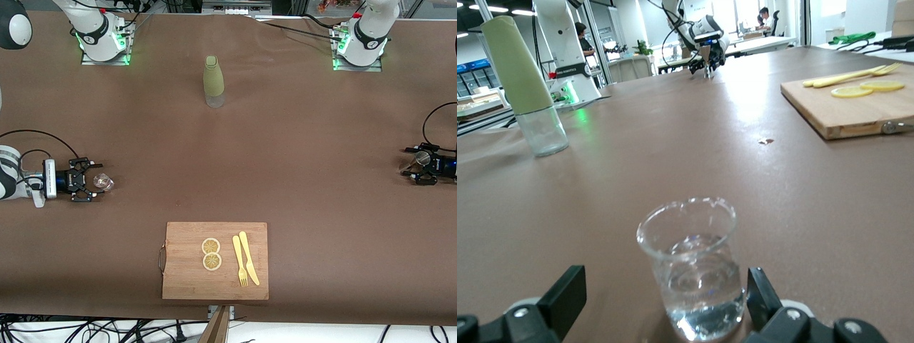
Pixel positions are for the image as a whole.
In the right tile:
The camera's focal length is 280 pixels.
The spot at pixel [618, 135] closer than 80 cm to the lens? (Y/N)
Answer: Y.
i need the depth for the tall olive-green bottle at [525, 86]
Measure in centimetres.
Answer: 47.2 cm.
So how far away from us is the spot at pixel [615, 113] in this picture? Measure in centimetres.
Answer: 78.5 cm.
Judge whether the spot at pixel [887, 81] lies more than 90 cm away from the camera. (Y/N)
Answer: N.
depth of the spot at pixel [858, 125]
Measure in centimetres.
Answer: 31.5 cm.
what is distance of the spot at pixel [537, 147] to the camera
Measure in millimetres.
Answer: 518 mm.
